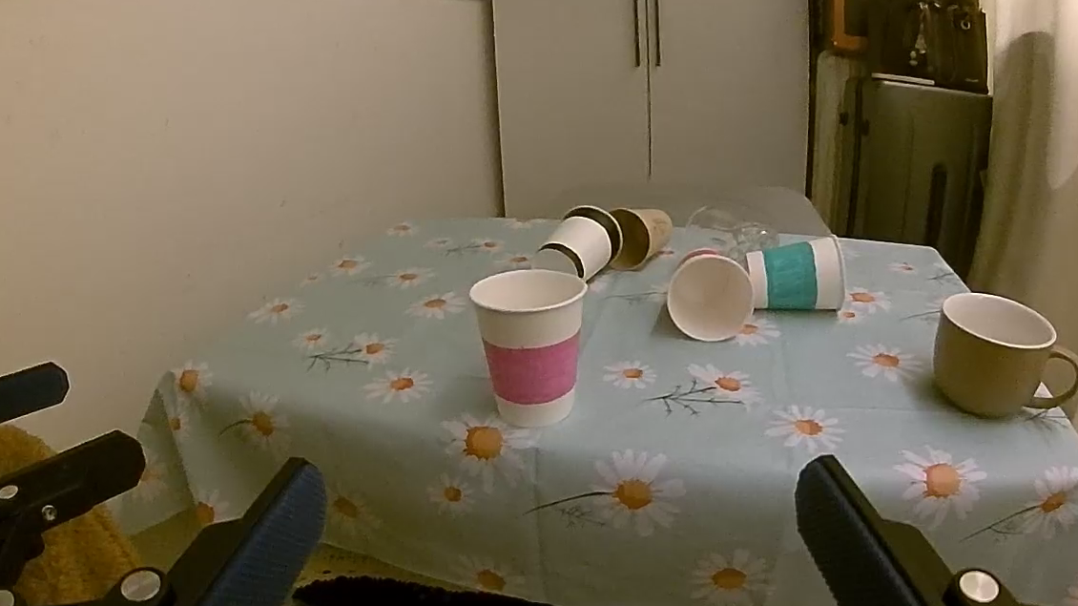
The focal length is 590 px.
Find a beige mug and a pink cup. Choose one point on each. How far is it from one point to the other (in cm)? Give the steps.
Beige mug: pixel (995, 347), depth ≈ 31.9 cm
Pink cup: pixel (528, 313), depth ≈ 35.1 cm
Offset across the image ≈ 31.9 cm
Depth offset = 35.1 − 31.9 = 3.2 cm
Distance = √(offset across the image² + depth offset²) = √(31.9² + 3.2²) = 32.1 cm
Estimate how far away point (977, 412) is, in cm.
34.7
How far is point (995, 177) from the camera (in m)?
1.00
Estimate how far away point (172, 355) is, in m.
0.79
